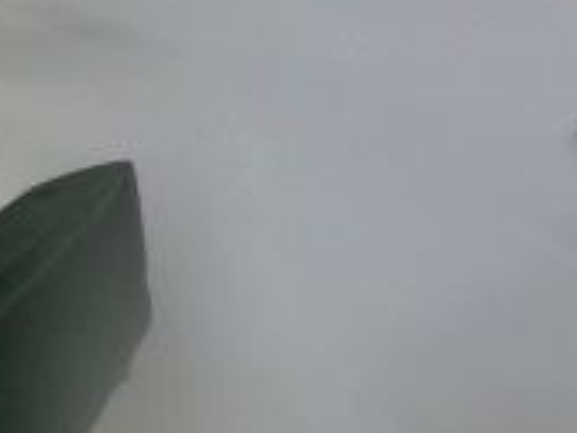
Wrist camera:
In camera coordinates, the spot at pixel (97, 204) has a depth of 76 mm.
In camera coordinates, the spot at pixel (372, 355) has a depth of 229 mm.
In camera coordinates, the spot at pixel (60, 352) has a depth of 69 mm.
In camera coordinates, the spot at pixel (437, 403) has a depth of 210 mm.
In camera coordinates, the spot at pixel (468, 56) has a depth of 364 mm.
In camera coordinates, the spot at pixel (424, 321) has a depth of 235 mm.
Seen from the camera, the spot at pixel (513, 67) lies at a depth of 349 mm.
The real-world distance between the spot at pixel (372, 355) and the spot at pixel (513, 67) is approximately 186 mm.
